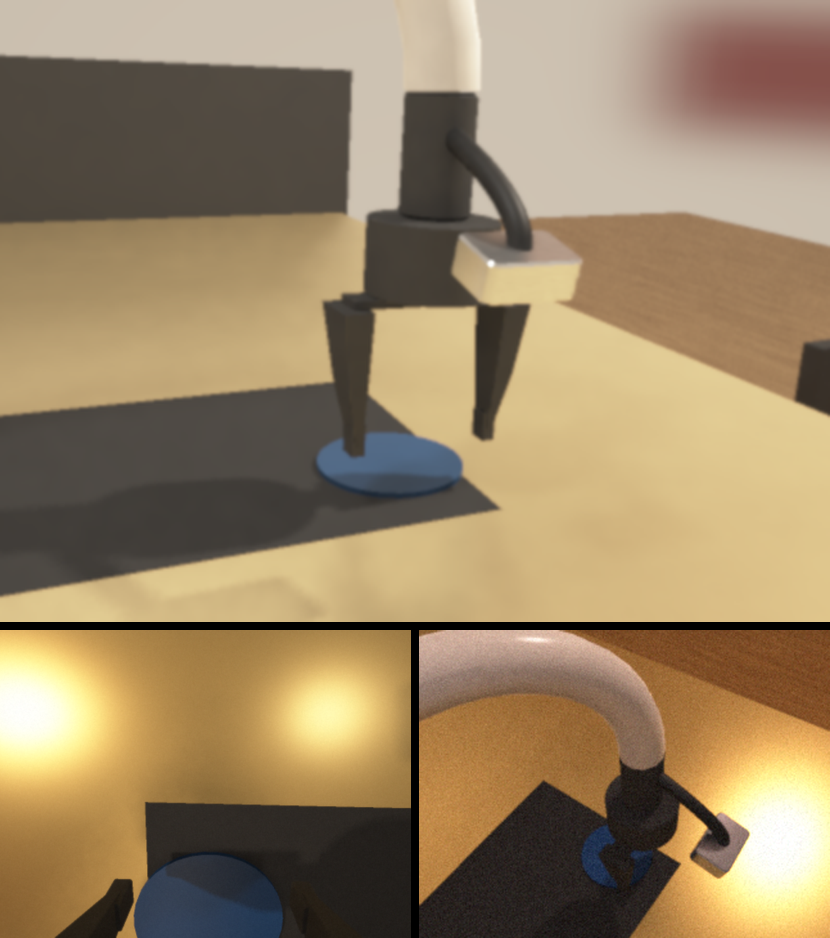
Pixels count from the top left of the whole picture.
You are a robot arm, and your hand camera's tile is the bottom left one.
How far does the camera sit from the coaster at (208,899)? -> 17.5 cm
How far away does the point at (83,880) sit from the point where this was shot? -> 17.8 cm
Which sits in front relative to the camera, the point at (96,632) or the point at (237,870)? -> the point at (96,632)
need distance the point at (94,832) to the coaster at (208,899) -> 8.5 cm
What's the camera's distance to the point at (94,832)? -> 16.9 cm
